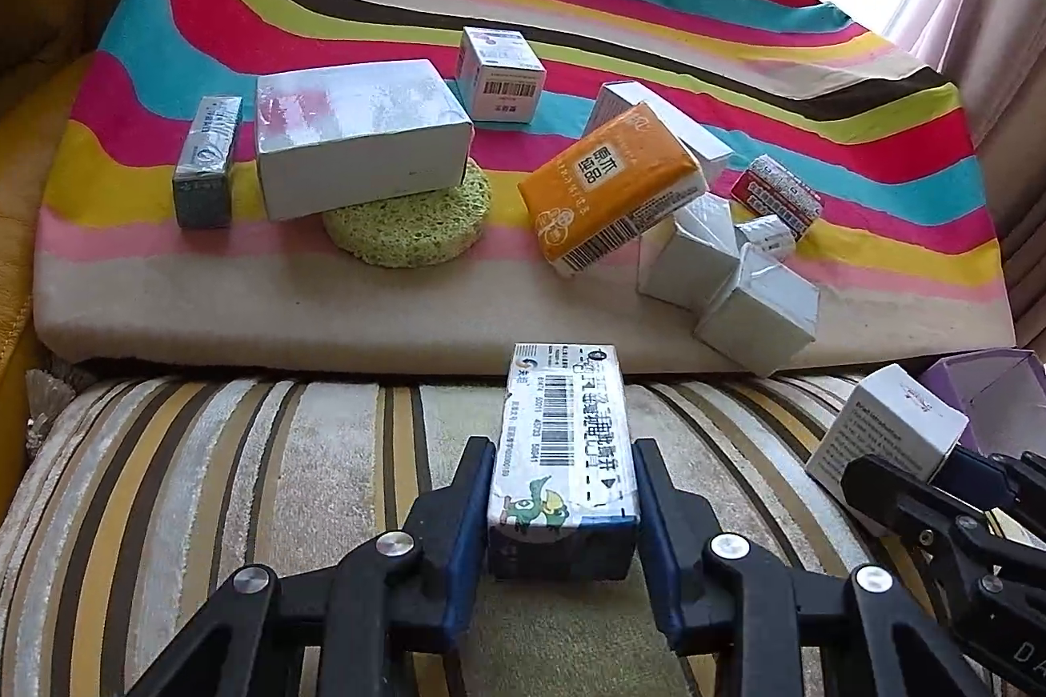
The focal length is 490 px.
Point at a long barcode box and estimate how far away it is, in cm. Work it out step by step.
Location: (563, 442)
Opposite edges: (498, 463), (632, 463)
Apparent size = 632 - 498 = 134 px
True size: about 2.9 cm
Depth = focal length * true size / apparent size = 490 * 2.9 / 134 = 10.6 cm
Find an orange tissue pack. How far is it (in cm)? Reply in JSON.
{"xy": [615, 186], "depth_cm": 19.2}
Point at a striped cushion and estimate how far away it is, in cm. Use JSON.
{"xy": [247, 488], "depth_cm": 10.5}
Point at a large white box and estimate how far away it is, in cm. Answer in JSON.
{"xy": [359, 145], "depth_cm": 16.5}
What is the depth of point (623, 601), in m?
0.105
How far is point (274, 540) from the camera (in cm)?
9.6
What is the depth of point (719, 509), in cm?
13.3
